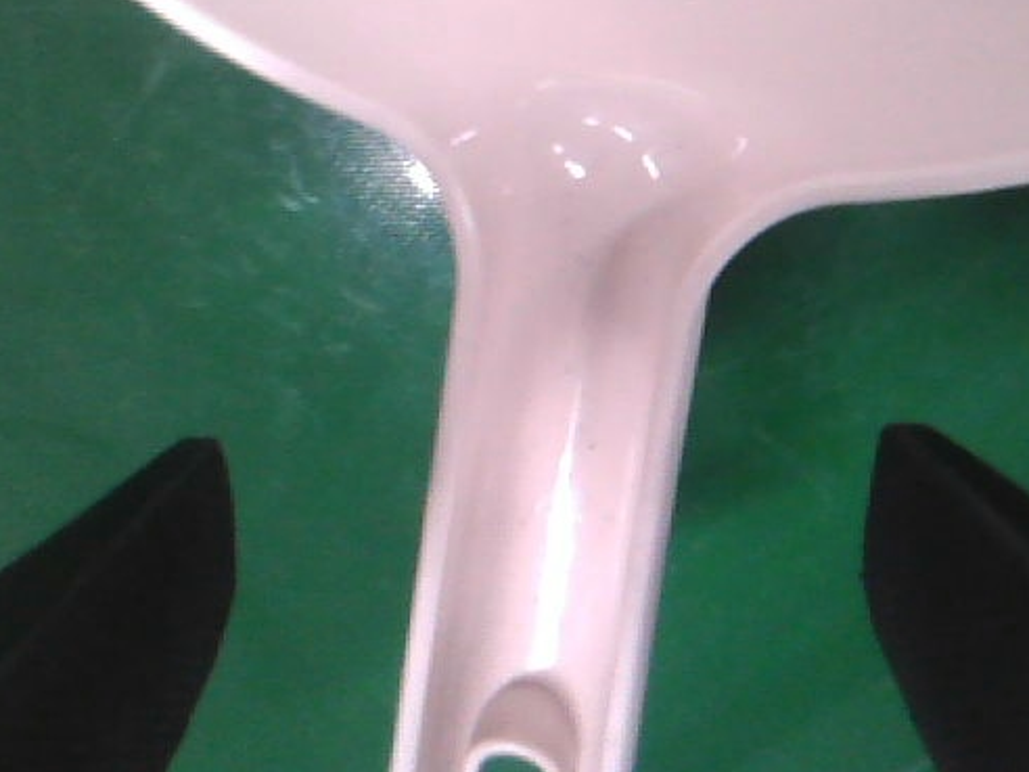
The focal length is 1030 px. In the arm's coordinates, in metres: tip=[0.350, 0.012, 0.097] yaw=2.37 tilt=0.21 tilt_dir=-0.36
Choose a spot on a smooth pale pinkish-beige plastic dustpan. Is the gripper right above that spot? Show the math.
Smooth pale pinkish-beige plastic dustpan: pixel (657, 21)
Going straight down, the gripper lands at: (553, 500)
Offset right in the picture ≈ 0.005 m
Offset up in the picture ≈ 0.044 m
Picture right, in the arm's axes = (cos(yaw), sin(yaw)) = (cos(2.37), sin(2.37)) = (-0.717, 0.697)
Picture up, in the arm's axes = (-sin(yaw), cos(yaw)) = (-0.697, -0.717)
Move = offset right · picture right + offset up · picture up = 0.005 · (-0.717, 0.697) + 0.044 · (-0.697, -0.717) = (-0.034, -0.028) m
Goal = tip + move = (0.350, 0.012) + (-0.034, -0.028) = (0.316, -0.016) m
Length of the move = √((-0.034)² + (-0.028)²) = 0.044 m
Lined up (within 0.02 m)? 0.044 ≥ 0.02, so no
